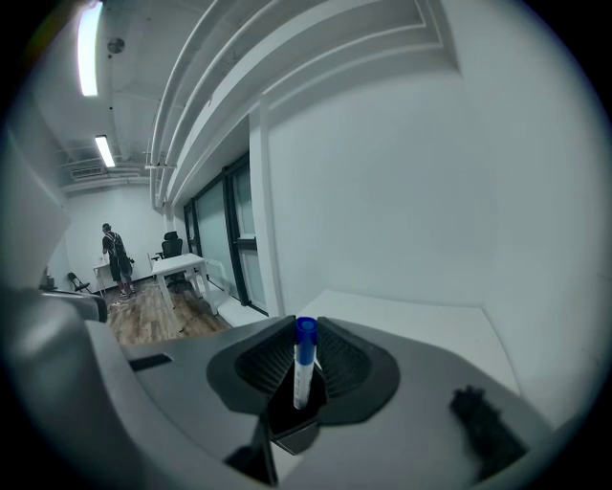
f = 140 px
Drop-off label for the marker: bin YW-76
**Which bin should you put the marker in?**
Bin YW-76

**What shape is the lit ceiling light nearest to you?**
It is a long, narrow rectangle.

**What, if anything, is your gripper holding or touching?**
It is holding an upright white marker with a blue cap.

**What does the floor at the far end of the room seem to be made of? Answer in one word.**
Wood

**Between the blue cap seen at (303, 365) and pixel (436, 262), what's the distance, in mm? Leave out the unit.**
488

